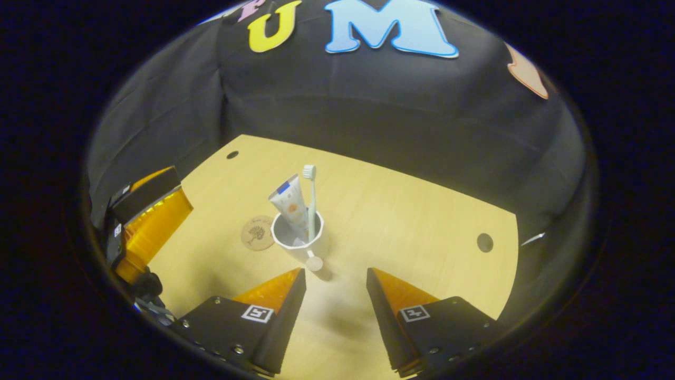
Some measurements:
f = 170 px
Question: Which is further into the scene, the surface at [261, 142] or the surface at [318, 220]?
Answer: surface at [261, 142]

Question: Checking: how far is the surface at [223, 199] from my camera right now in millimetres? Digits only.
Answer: 409

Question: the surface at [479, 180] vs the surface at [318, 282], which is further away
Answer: surface at [479, 180]

